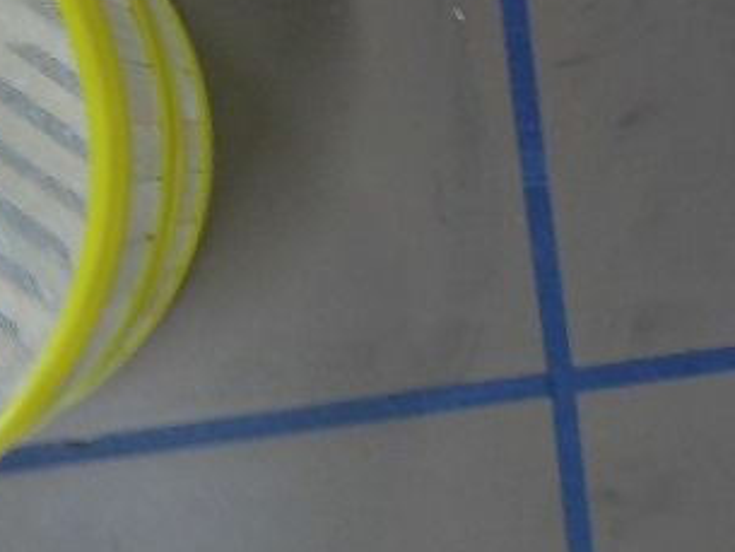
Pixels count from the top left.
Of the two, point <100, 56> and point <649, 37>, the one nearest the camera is point <100, 56>.
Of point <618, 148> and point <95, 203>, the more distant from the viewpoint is point <618, 148>.
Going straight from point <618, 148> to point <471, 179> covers 2.3 in.
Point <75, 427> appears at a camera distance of 17.5 in.
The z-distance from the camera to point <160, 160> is 13.6 in.
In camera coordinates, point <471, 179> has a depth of 16.7 in.
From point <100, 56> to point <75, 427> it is 7.4 in.
